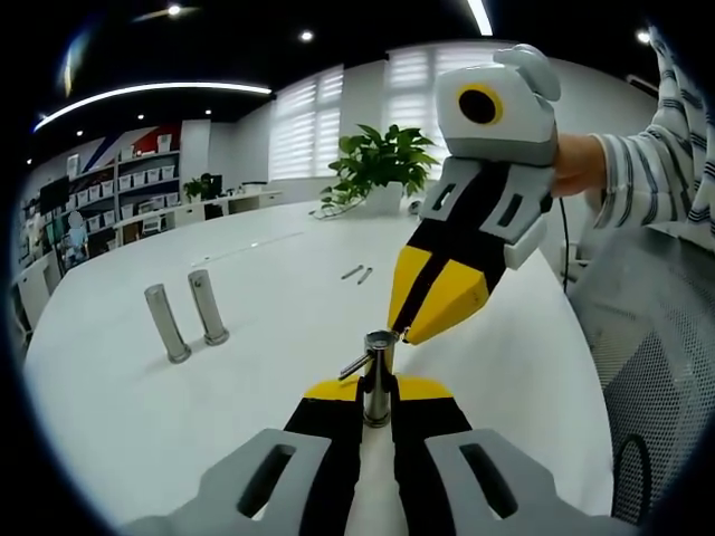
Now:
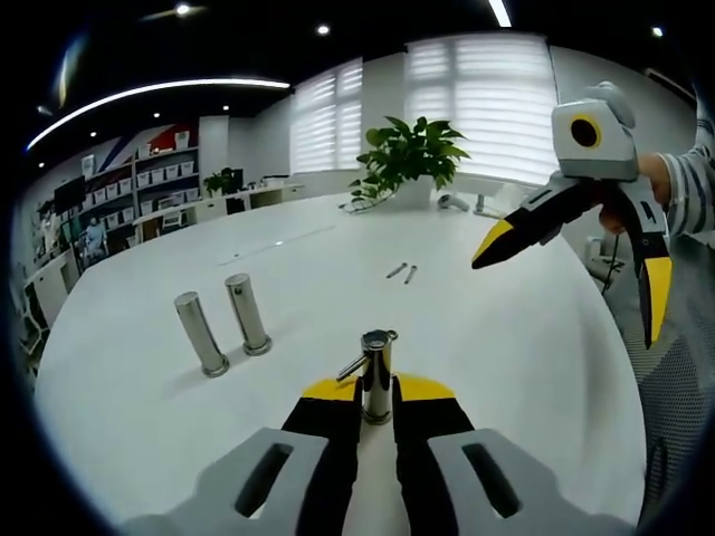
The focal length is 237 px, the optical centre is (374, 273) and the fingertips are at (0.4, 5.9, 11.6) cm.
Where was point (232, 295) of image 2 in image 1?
[193, 288]
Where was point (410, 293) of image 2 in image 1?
[361, 292]
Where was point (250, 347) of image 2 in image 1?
[210, 338]
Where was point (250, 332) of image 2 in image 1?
[209, 323]
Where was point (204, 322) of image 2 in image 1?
[169, 312]
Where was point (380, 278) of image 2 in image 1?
[336, 279]
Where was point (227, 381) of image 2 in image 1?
[188, 367]
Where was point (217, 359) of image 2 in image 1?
[180, 346]
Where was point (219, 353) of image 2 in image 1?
[182, 342]
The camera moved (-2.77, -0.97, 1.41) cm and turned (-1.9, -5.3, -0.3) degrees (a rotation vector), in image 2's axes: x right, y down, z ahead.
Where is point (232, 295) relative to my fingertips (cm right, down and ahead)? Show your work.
Same point in image 1: (193, 288)
Lens distortion: large, but it mostly cancels out here
Corrected for the turn = (193, 288) rotated by (1.9, 5.3, 0.3) degrees = (226, 279)
Parallax in y = 279 - 295 = -16 px
Pixels from centre = 279 - 273 = 6 px
Depth = (focal length * move down - pixels from centre * move ahead) / parallax = (237 * (-0.97) - 6 * 1.41) / (-16) = (-229.89 - 8.46) / (-16) = -238.35 / (-16) = 14.9 cm
Right of the camera ~ -10.2 cm
Down from the camera ~ 1.6 cm
Offset = (right, down, depth) - fingertips = (-10.2, 1.6, 14.9) - (0.4, 5.9, 11.6) = (-10.6, -4.3, 3.3) cm
Between the fingers? no
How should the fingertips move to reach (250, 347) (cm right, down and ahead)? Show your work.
Same point in image 1: (210, 338)
Lens distortion: too large to triangulate
Depth by eye ~ 16.8 cm
Right of the camera ~ -10.1 cm
Down from the camera ~ 6.1 cm
Offset = (right, down, depth) - fingertips = (-10.1, 6.1, 16.8) - (0.4, 5.9, 11.6) = (-10.5, 0.2, 5.2) cm
Between the fingers? no
